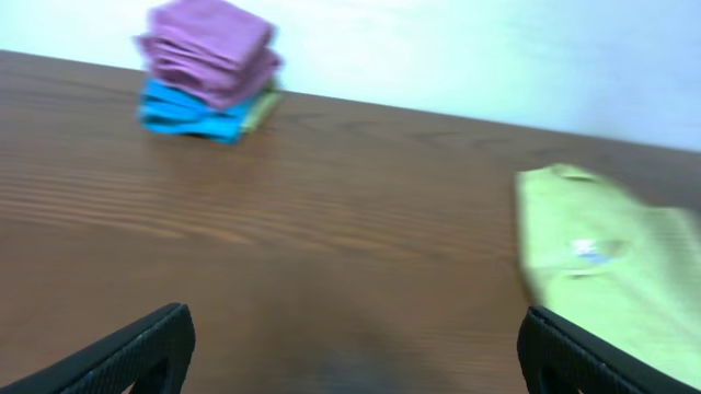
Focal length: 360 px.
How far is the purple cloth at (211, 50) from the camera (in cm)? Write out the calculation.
Physical size ≈ 14.8 cm
Endpoints: (150, 20), (269, 79)
Size in the image = √((269 - 150)² + (79 - 20)²) = 133 px
Distance from the camera = focal length · physical size / size in the image = 360 · 14.8 / 133 = 40.1 cm
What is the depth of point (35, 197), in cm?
31.8
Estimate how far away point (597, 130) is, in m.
0.686
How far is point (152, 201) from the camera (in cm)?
33.9
